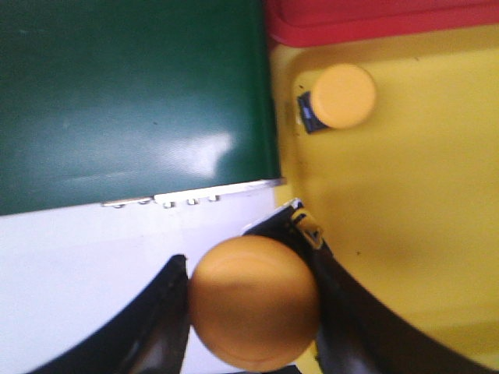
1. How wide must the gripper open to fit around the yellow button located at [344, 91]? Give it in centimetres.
About 3.7 centimetres, judging by the image.
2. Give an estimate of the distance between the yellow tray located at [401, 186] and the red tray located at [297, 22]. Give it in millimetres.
Roughly 148 millimetres.
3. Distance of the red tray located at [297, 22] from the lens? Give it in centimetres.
It's roughly 29.2 centimetres from the lens.
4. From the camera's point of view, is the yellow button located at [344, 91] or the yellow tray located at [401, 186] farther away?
The yellow tray is farther.
